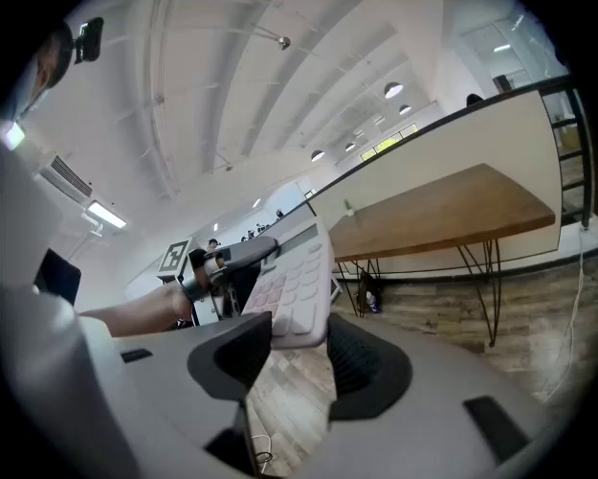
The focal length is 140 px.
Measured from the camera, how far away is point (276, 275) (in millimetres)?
147

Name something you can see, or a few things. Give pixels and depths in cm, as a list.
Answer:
- calculator [295, 285]: 12.5 cm

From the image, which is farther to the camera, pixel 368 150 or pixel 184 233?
pixel 368 150

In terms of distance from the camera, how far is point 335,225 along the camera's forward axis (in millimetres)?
1046

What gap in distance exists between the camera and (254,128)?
11.379 ft

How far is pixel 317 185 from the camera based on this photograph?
242.66 inches

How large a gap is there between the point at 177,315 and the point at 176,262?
0.076 metres

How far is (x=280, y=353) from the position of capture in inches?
45.33

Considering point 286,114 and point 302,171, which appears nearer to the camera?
point 286,114

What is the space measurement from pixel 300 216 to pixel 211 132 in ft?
10.818

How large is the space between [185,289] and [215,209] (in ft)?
15.795

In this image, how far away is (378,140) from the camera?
4.973 meters

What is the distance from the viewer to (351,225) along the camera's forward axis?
0.824 m

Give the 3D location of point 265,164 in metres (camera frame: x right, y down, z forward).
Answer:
(-1.207, -2.705, 4.803)

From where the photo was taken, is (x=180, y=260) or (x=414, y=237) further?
(x=414, y=237)

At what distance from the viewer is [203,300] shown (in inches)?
6.43

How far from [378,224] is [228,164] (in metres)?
5.057

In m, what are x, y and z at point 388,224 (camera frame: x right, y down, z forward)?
(0.375, -0.063, 0.544)
